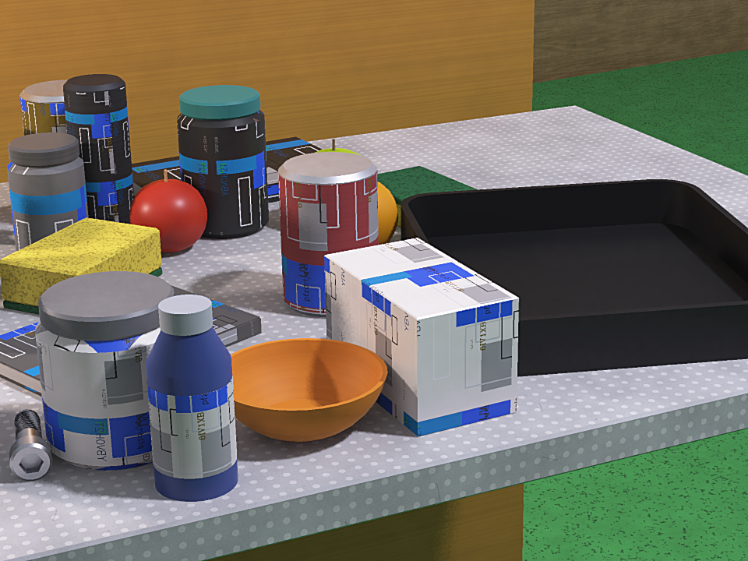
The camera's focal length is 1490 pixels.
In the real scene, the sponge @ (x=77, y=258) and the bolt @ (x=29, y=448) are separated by 28 centimeters, point to point.
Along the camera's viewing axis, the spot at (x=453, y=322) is 92 centimeters out.
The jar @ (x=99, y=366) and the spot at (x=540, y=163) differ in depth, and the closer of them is the jar @ (x=99, y=366).
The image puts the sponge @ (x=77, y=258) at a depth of 114 centimeters.
